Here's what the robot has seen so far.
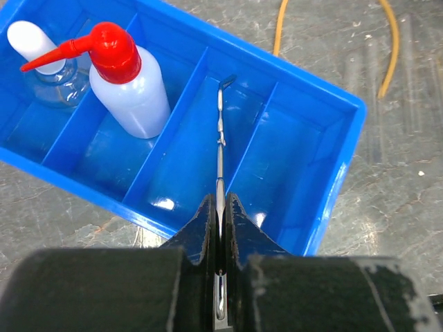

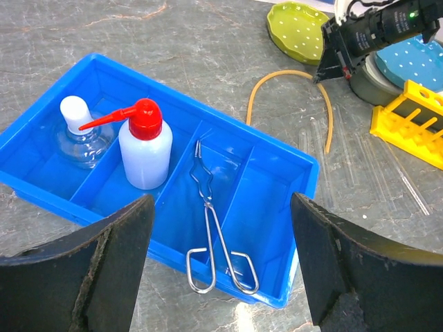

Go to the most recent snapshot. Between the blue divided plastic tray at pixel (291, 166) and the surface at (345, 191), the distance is 0.143 m.
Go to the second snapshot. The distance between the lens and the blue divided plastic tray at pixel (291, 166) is 0.391 m.
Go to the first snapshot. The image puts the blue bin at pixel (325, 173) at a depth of 0.268 m.
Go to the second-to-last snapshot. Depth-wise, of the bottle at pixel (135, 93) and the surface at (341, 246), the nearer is the bottle at pixel (135, 93).
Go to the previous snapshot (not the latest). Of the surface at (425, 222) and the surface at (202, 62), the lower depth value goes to the surface at (202, 62).
